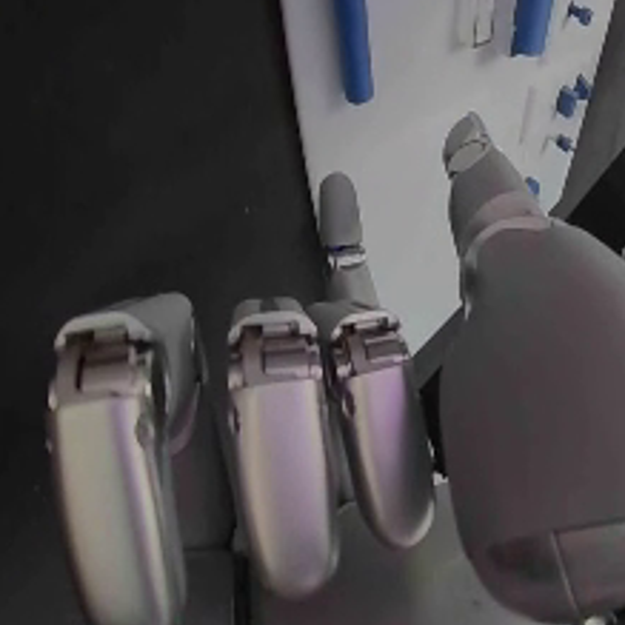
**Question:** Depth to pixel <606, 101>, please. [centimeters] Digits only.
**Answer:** 39.4

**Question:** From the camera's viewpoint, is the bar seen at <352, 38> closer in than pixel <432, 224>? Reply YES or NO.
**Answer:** YES.

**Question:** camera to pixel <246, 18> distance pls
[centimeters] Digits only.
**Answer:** 13.5

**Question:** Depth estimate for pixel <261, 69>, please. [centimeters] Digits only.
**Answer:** 15.1

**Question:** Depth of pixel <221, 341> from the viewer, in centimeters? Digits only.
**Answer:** 21.7

